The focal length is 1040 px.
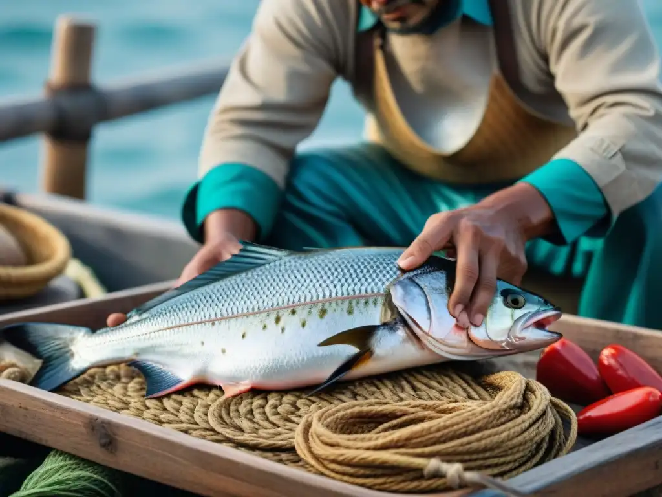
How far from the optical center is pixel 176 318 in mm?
2092

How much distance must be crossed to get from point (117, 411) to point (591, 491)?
90 centimetres

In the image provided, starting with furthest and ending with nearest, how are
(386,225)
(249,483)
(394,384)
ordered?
(386,225) → (394,384) → (249,483)

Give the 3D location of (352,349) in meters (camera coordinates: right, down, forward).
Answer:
(0.04, 0.19, 1.93)

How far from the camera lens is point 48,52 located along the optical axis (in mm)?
16062

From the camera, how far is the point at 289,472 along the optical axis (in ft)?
5.20

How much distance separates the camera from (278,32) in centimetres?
280

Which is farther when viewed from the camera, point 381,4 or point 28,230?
point 28,230

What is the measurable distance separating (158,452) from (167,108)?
11.2 ft

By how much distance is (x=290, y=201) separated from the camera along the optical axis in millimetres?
2807

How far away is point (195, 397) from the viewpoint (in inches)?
80.6

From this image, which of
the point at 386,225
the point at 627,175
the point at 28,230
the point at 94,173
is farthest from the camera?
the point at 94,173

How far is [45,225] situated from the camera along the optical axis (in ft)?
11.2

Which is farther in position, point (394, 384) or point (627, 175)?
point (627, 175)

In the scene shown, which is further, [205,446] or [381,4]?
[381,4]

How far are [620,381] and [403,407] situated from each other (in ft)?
1.76

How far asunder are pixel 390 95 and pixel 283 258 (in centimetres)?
82

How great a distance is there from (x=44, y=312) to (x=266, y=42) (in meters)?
0.96

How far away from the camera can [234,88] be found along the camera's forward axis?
9.41 feet

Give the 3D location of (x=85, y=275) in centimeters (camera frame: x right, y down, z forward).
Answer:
(-83, 9, 352)

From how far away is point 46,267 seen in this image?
120 inches

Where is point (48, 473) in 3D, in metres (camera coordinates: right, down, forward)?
(-0.53, 0.42, 1.93)

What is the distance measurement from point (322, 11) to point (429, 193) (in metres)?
0.58
